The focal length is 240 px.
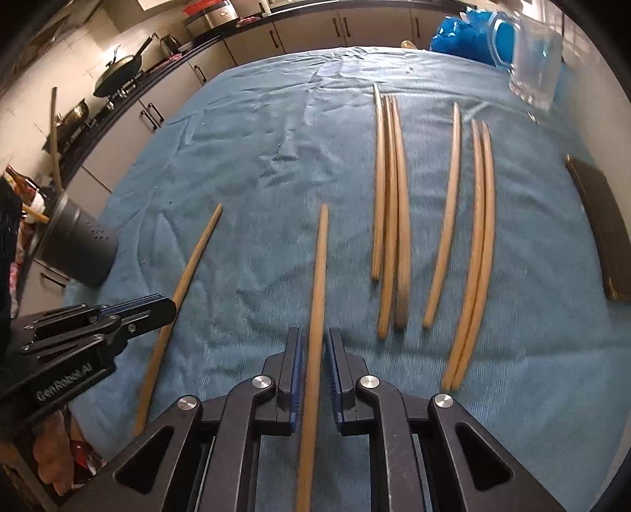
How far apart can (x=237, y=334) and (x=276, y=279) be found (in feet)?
0.141

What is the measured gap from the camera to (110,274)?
20.2cm

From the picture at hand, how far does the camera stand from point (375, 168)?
0.168 meters

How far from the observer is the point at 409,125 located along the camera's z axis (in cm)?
18.2

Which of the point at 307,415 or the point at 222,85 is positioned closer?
the point at 307,415

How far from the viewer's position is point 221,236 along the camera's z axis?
0.580 ft

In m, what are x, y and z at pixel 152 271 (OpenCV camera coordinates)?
(-0.141, 0.000, 0.183)

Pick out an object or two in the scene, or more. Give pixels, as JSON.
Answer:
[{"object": "clear glass mug", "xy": [532, 59]}, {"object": "dark perforated holder", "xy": [79, 244]}, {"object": "dark flat case", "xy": [600, 225]}]

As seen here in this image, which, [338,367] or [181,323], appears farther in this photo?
[181,323]

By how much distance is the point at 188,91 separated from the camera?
2.889 ft

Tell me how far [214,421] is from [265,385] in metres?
0.023

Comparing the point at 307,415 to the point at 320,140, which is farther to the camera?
the point at 320,140

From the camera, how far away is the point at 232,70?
386mm

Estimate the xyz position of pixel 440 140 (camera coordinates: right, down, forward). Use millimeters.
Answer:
(113, -115, 168)

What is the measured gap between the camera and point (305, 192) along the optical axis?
175 millimetres

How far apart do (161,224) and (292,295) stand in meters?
0.162

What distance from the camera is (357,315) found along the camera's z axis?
0.131 m
